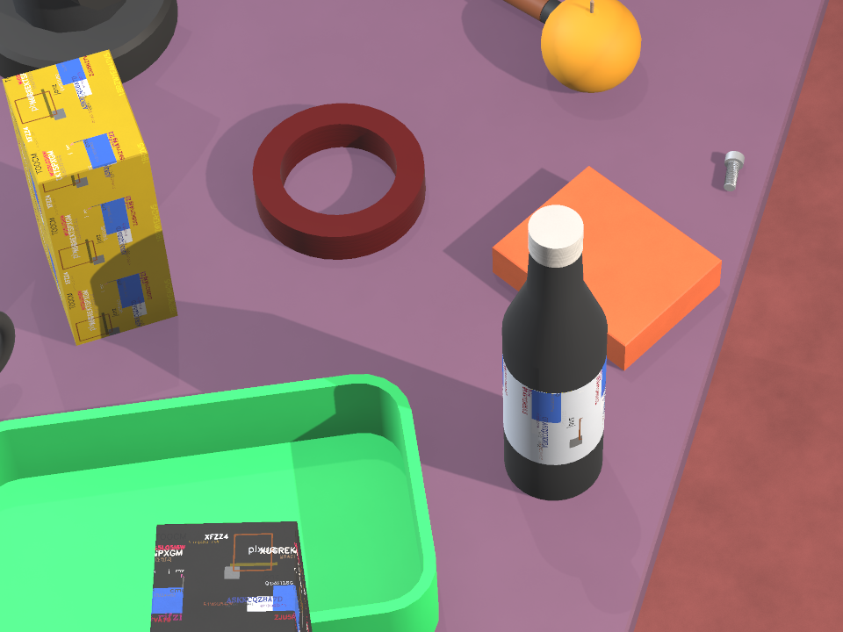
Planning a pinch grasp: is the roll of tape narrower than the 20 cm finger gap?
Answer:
Yes
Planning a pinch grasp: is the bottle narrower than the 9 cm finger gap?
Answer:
Yes
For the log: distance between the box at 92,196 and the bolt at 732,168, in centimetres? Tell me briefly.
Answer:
It's about 43 cm.
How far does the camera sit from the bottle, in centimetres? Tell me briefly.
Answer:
That's 151 cm.
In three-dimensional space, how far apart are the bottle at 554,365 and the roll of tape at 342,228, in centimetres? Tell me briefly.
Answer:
Roughly 26 cm.
